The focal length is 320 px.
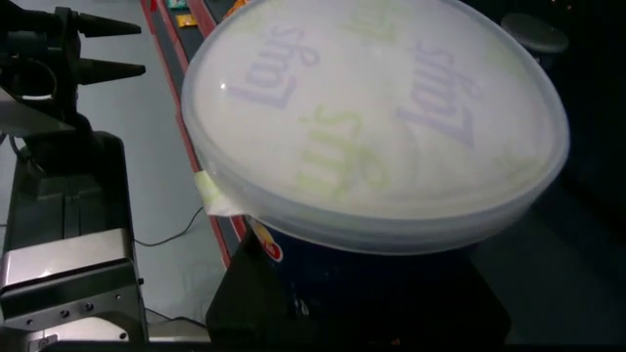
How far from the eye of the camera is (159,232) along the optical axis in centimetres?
121.3

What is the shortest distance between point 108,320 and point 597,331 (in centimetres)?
56.6

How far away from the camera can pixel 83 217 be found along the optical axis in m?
0.447

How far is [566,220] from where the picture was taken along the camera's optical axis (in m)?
0.416

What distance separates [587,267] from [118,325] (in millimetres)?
585

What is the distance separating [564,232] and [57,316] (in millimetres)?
645

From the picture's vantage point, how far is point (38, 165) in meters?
0.449

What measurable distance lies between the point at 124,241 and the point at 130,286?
63mm

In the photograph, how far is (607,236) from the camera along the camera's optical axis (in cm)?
38.6

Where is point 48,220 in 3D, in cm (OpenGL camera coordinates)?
(-35.8, -6.2, -43.3)

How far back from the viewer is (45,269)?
0.400 metres

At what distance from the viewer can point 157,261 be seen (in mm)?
1158

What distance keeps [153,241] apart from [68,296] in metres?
0.850

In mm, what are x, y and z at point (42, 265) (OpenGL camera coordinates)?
(-338, -114, -401)

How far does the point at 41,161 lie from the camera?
0.444 m

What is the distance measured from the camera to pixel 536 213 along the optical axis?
1.447 feet

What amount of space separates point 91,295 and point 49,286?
1.88 inches

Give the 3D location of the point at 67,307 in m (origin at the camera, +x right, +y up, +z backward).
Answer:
(-0.302, -0.164, -0.395)
